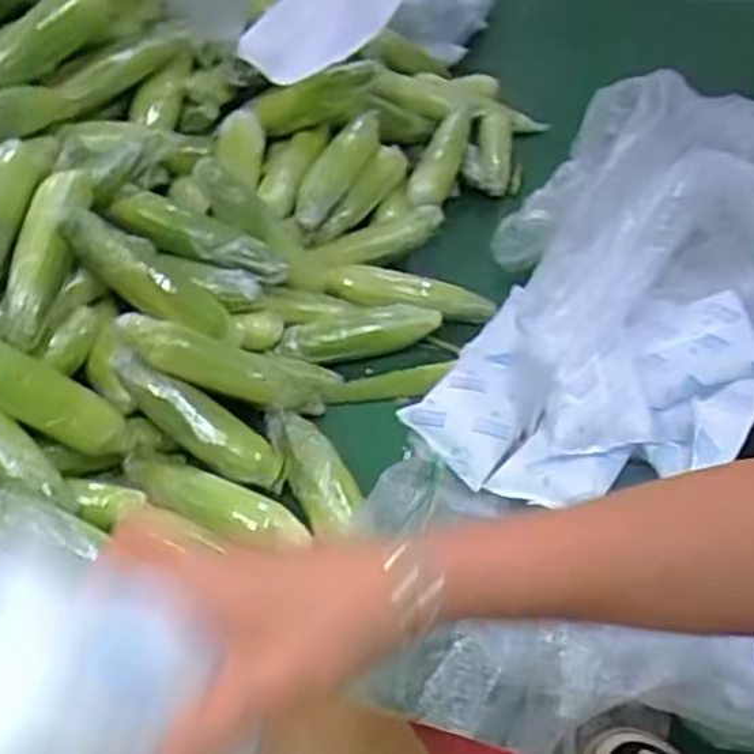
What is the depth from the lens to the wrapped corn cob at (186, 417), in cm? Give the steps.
Edge pixels: (112, 356), (278, 481)
Real span parallel to the image plane: about 21.8 cm
Span in pixels = sqrt((278 - 112)^2 + (481 - 356)^2) = 208 px
Focal length: about 820 px
Distance from the camera = focal length * real span / span in pixels = 820 * 21.8 / 208 = 85.9 cm
